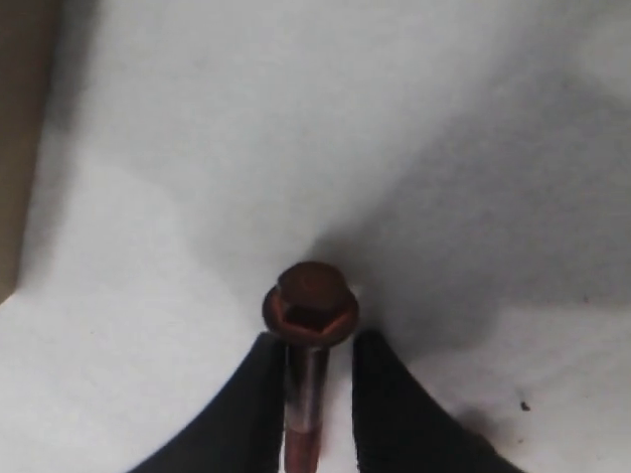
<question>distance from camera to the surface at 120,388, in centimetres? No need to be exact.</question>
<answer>approx. 16 centimeters</answer>
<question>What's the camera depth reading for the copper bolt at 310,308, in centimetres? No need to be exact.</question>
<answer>approx. 9 centimeters</answer>
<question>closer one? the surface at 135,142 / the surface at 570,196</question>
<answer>the surface at 570,196</answer>
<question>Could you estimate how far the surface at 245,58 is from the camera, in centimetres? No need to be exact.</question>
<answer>approx. 9 centimeters</answer>
